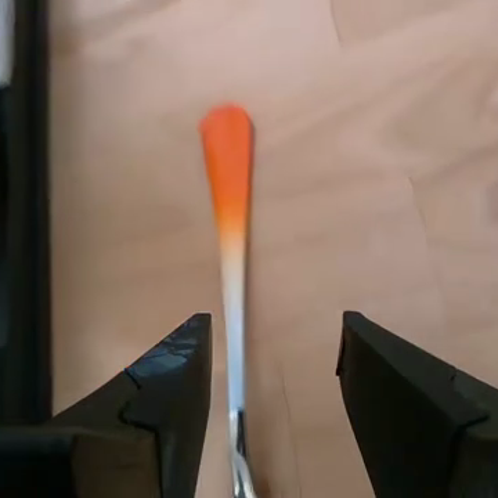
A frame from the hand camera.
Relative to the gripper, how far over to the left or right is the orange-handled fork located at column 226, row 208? Left by 11 mm.
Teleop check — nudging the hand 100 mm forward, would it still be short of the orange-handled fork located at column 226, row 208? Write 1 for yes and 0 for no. 0
